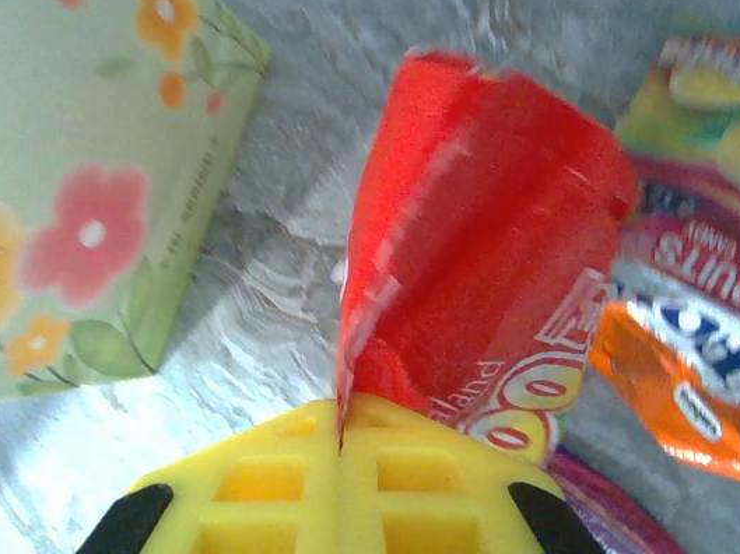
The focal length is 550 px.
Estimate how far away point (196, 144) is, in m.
0.280
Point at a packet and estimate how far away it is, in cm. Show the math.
Pixel: (709, 100)
Edges: (685, 34), (685, 460)
Size in pixels = 460 - 34 = 426 px
True size ≈ 17.2 cm
Depth = focal length * true size / size in pixels = 550 * 17.2 / 426 = 22.2 cm
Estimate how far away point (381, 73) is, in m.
0.303
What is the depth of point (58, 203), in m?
0.211
